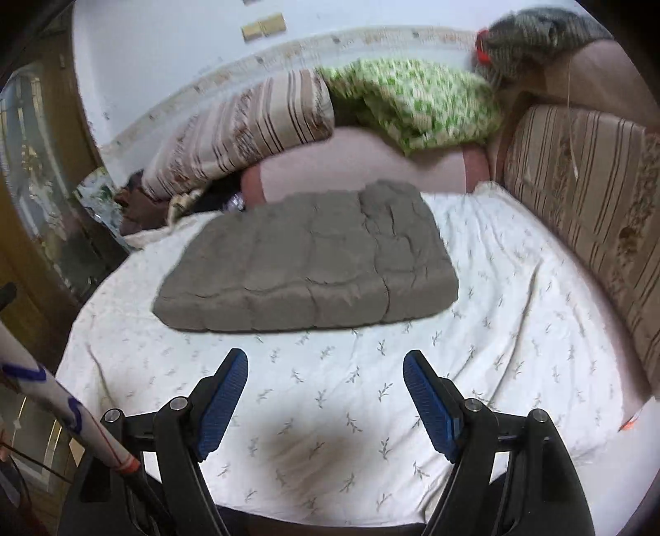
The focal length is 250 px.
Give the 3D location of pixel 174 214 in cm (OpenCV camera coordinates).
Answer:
(-55.5, -25.5, 78.2)

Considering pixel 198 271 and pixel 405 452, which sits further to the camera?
pixel 198 271

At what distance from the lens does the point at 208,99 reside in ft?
2.458

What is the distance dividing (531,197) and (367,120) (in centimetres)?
54.2

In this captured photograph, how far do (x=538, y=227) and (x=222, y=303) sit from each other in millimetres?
677

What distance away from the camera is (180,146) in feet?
2.313

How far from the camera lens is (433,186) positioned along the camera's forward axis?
0.636 m

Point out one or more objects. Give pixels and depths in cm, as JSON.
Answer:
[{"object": "bed", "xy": [515, 288], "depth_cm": 33.4}, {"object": "grey quilted garment", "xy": [309, 268], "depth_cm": 35.1}]

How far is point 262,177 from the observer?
2.372 ft

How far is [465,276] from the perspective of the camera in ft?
1.268

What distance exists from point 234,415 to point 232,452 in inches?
2.08

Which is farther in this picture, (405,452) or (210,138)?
(210,138)

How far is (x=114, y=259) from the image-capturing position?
989 mm

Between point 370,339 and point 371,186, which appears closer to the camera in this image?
point 370,339

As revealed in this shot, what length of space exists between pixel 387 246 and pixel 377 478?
0.995ft

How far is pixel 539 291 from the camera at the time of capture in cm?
30.4

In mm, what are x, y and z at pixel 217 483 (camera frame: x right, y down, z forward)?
(-137, 250, 223)

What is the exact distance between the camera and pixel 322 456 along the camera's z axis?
0.776 feet
